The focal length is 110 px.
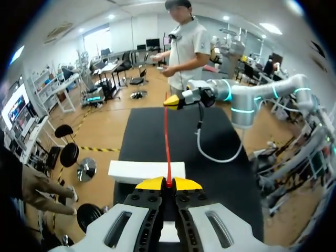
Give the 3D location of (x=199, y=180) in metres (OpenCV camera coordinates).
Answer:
(0.125, 0.222, 0.441)

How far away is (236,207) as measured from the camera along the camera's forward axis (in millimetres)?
336

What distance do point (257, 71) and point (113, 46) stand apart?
19.426 feet

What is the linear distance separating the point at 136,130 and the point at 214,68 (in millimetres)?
1598

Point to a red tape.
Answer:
(166, 142)

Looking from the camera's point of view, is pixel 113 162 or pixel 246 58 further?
pixel 246 58

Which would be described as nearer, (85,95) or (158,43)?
(85,95)

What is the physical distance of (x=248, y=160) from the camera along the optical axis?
49.3 cm

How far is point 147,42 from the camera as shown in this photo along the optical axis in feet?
10.48

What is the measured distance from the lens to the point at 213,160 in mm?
503

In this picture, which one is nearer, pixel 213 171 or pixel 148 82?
pixel 213 171

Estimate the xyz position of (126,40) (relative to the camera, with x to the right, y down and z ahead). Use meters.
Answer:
(-1.903, -3.893, 3.378)

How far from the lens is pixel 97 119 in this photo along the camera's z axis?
1.80 meters

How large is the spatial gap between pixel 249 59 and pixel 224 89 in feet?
16.45

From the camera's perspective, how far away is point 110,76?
3132mm

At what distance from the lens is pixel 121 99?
2.25 metres

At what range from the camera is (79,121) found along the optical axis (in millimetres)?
1769

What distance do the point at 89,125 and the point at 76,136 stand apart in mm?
349
